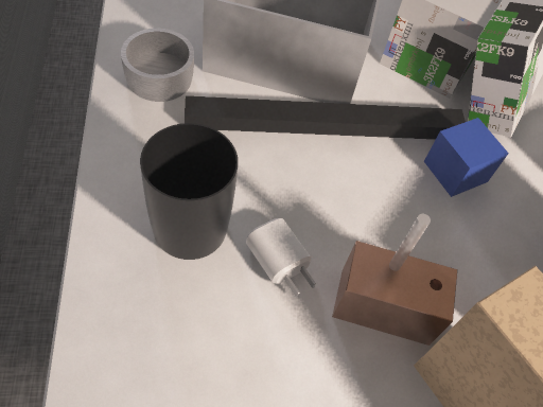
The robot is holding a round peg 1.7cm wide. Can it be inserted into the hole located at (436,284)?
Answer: No
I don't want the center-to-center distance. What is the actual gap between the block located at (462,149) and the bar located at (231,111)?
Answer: Approximately 0.8cm
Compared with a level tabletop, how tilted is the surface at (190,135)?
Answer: Approximately 90 deg
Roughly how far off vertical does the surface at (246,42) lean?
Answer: Approximately 0 deg
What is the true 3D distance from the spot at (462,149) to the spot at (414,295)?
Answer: Approximately 13.0cm
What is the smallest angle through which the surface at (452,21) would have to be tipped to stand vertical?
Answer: Approximately 0 deg
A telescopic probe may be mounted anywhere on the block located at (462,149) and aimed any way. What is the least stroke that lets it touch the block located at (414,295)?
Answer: Approximately 8.7cm
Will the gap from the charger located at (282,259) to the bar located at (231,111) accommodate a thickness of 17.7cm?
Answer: No
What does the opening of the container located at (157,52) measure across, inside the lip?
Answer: Approximately 4.8cm
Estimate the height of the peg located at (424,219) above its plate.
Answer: Approximately 5.4cm
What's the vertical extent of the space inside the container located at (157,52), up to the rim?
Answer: Approximately 2.1cm
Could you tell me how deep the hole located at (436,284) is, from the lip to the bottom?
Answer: Approximately 0.6cm
